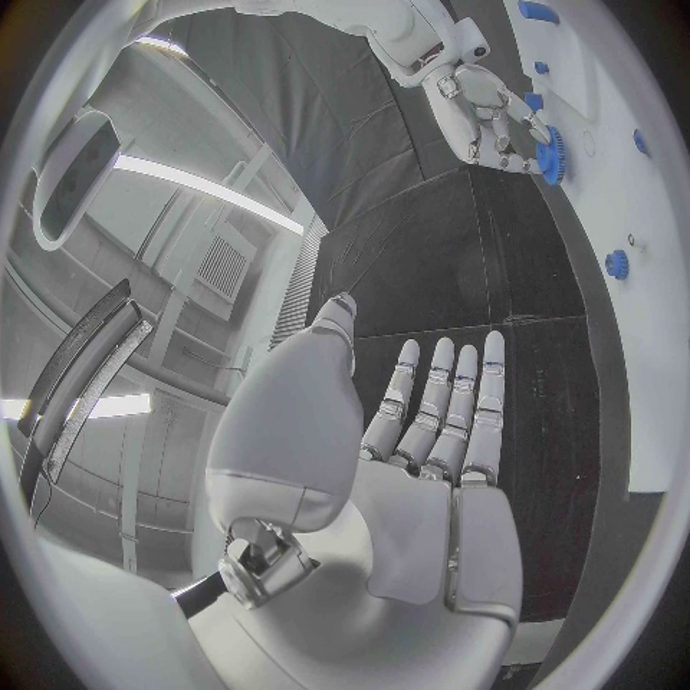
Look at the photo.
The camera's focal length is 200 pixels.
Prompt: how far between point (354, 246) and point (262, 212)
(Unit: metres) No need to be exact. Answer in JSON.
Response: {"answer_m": 1.00}

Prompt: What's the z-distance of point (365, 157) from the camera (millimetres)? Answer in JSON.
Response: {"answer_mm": 964}

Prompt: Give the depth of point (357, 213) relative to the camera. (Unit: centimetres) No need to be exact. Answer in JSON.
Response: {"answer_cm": 126}

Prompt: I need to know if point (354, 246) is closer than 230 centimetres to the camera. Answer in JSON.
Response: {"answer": true}

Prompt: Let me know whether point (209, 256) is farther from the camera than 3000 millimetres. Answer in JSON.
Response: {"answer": false}

